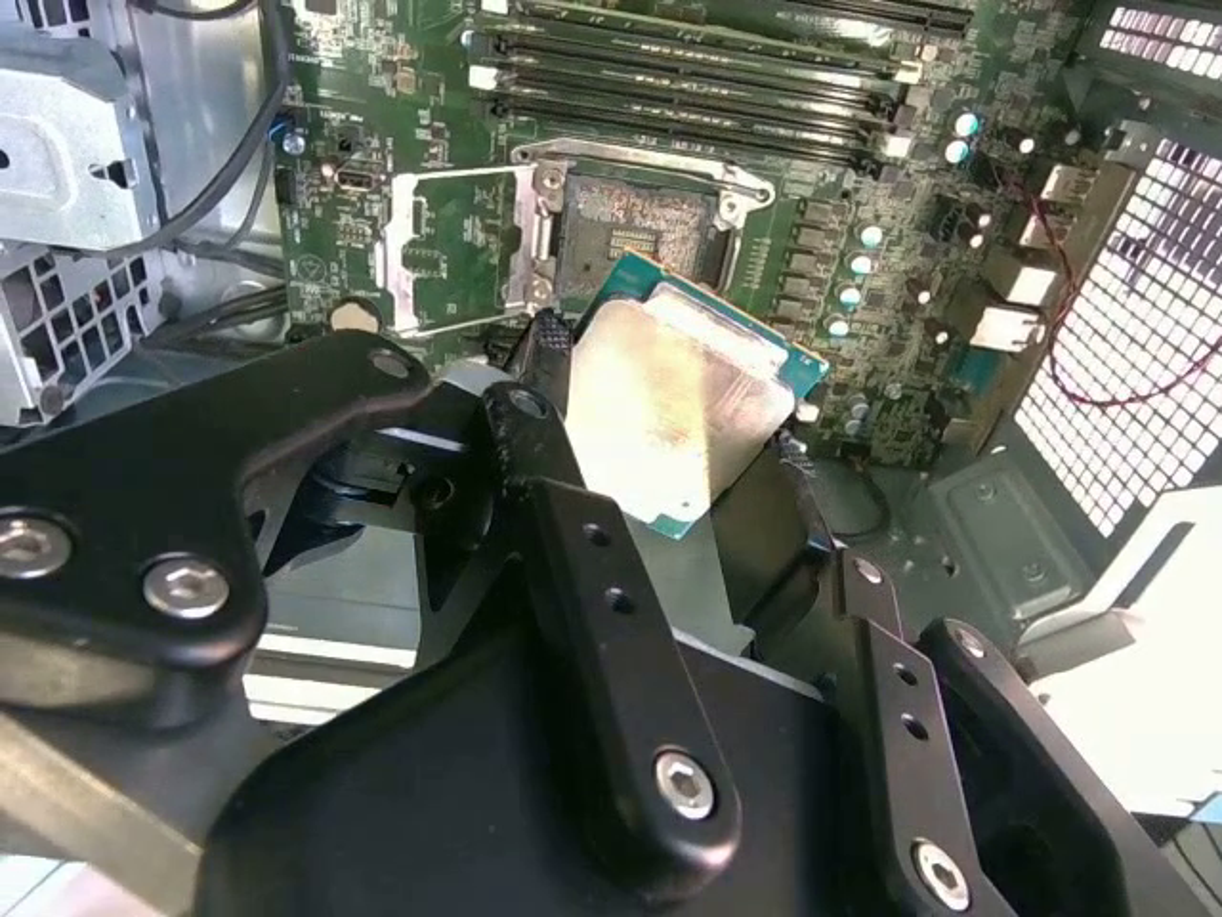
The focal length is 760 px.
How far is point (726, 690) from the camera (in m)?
0.081
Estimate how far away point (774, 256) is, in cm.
30.9
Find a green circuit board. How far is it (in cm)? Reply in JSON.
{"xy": [426, 90], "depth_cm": 27.6}
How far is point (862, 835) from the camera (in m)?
0.068
